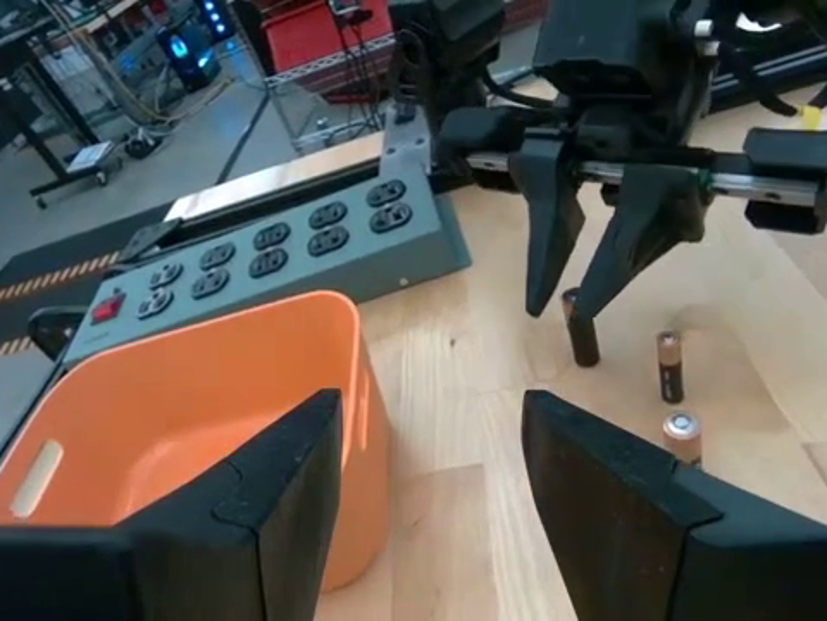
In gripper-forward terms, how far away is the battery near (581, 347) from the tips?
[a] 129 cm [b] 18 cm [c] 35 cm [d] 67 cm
[b]
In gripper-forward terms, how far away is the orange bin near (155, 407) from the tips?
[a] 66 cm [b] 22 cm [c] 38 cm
[b]
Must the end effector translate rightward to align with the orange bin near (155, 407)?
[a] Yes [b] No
[b]
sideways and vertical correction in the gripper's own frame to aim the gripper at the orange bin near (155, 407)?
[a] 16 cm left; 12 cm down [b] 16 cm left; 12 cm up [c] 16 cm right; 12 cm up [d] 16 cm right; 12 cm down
[a]
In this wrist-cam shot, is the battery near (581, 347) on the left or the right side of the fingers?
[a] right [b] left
[a]
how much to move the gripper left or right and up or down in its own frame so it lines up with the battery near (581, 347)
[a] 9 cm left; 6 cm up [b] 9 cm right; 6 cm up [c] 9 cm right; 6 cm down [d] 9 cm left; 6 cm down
[c]
